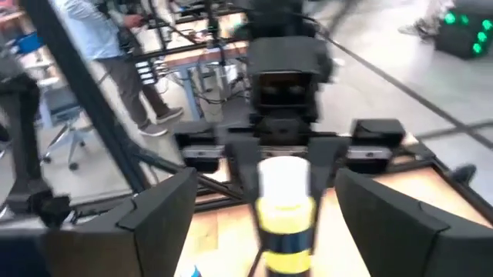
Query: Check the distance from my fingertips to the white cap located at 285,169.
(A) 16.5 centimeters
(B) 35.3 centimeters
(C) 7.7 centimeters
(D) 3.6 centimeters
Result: D
